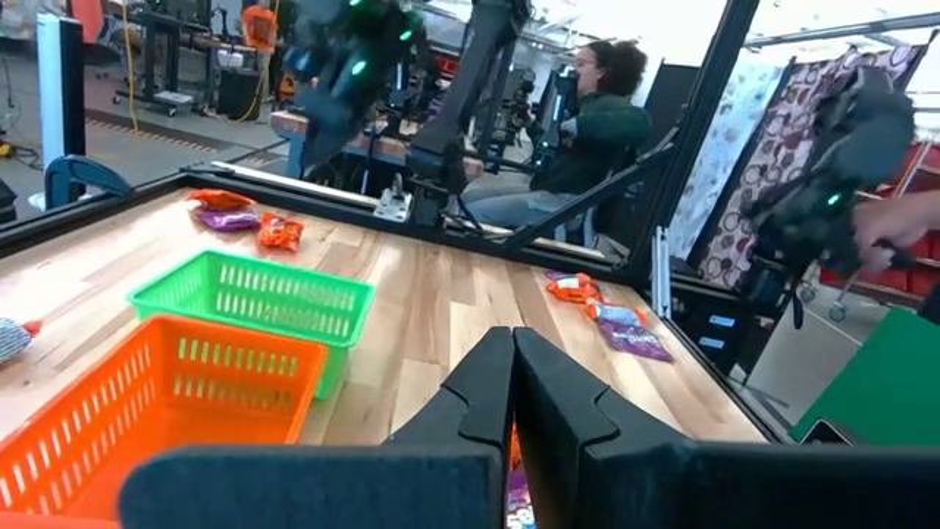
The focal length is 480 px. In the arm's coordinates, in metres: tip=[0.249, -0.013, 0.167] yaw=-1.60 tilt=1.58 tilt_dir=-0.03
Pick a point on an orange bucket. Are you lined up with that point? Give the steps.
Orange bucket: pixel (200, 382)
Spot straight below the gripper: below the picture
Offset right in the picture ≈ -0.157 m
Offset up in the picture ≈ 0.172 m
Picture right, in the arm's axes = (cos(yaw), sin(yaw)) = (cos(-1.60), sin(-1.60)) = (-0.029, -1.000)
Picture up, in the arm's axes = (-sin(yaw), cos(yaw)) = (1.000, -0.029)
Move = offset right × picture right + offset up × picture up = -0.157 × (-0.029, -1.000) + 0.172 × (1.000, -0.029) = (0.177, 0.152) m
New position = tip + move = (0.249, -0.013) + (0.177, 0.152) = (0.426, 0.139) m
Length of the move = √(0.177² + 0.152²) = 0.233 m
Lined up (within 0.02 m)? 0.233 ≥ 0.02, so no
